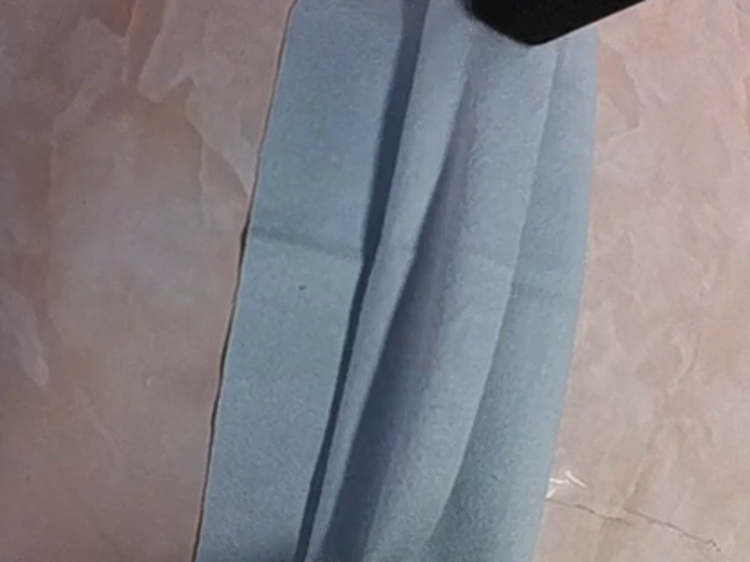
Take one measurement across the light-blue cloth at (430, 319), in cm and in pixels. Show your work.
True size ~ 6.4 cm
Endpoints: (240, 286), (571, 344)
Apparent size = sqrt((571 - 240)**2 + (344 - 286)**2) = 336 px
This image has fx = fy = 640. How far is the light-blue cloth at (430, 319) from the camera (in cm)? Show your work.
Depth = focal length * true size / apparent size = 640 * 6.4 / 336 = 12.2 cm
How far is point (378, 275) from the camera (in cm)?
11.5
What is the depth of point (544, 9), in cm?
10.2
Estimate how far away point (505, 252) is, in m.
0.12
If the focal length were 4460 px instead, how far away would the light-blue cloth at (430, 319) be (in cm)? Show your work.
Depth = focal length * true size / apparent size = 4460 * 6.4 / 336 = 85.0 cm
